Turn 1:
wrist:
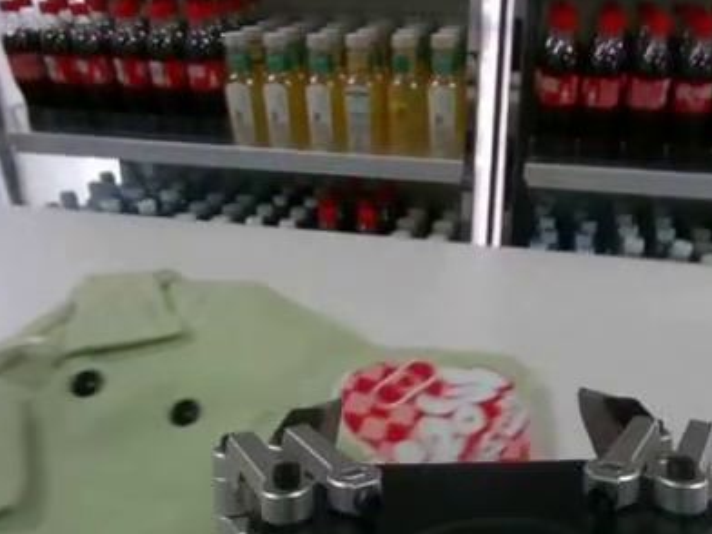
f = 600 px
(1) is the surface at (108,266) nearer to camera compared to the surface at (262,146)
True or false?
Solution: true
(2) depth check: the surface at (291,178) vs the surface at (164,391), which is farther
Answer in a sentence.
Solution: The surface at (291,178) is farther.
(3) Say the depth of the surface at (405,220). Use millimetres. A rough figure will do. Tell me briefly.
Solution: Approximately 1211 mm.
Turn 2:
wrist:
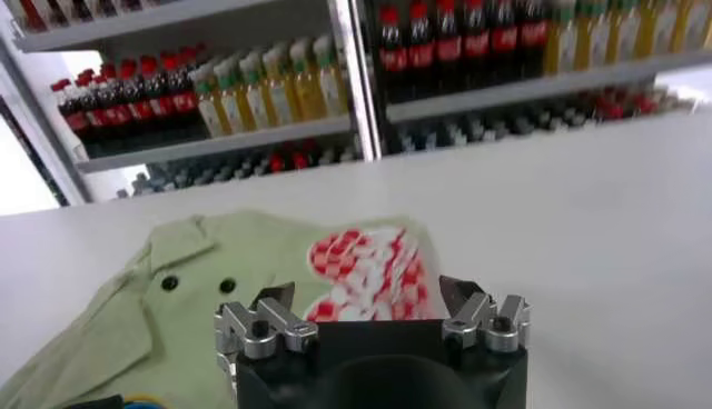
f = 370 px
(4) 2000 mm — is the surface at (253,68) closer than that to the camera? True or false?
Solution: true
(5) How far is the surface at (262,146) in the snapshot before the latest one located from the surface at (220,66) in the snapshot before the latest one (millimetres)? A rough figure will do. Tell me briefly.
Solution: About 151 mm, straight-line.
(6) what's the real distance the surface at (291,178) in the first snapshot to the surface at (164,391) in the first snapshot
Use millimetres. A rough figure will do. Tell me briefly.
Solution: Looks like 1070 mm.
